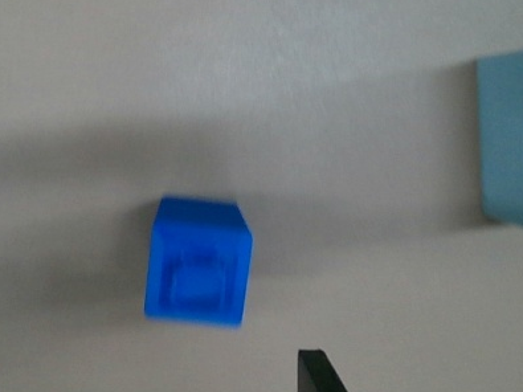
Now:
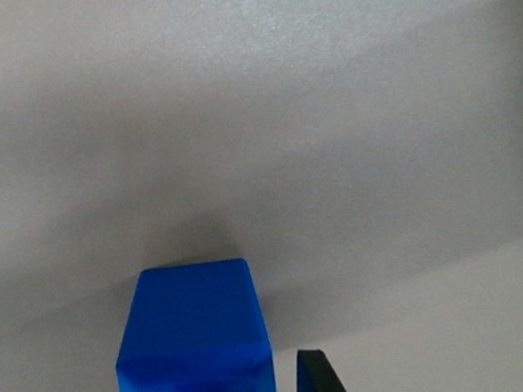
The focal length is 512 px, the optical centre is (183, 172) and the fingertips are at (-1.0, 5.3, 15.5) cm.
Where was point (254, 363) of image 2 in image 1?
[240, 241]
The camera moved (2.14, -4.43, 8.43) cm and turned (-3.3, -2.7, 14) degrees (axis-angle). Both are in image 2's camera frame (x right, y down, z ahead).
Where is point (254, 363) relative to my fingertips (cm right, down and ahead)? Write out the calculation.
Same point in image 1: (240, 241)
Lens distortion: small
Corrected for the turn = (240, 241) rotated by (3.3, 2.7, -14) degrees = (275, 193)
Disparity in y = 193 - 363 = -170 px
Pixels from centre = 193 - 172 = 21 px
Depth = (focal length · move down - pixels from centre · move ahead) / disparity = (512 · (-4.43) - 21 · 8.43) / (-170) = (-2268.16 - 177.03) / (-170) = -2445.19 / (-170) = 14.4 cm
Right of the camera = (x - centre x) · depth / focal length = (254 - 183) · 14.4 / 512 = 2.0 cm
Down from the camera = (y - centre y) · depth / focal length = (363 - 172) · 14.4 / 512 = 5.4 cm
Offset = (right, down, depth) - fingertips = (2.0, 5.4, 14.4) - (-1.0, 5.3, 15.5) = (3.0, 0.1, -1.1) cm
Is that point where the fingertips would close? maybe
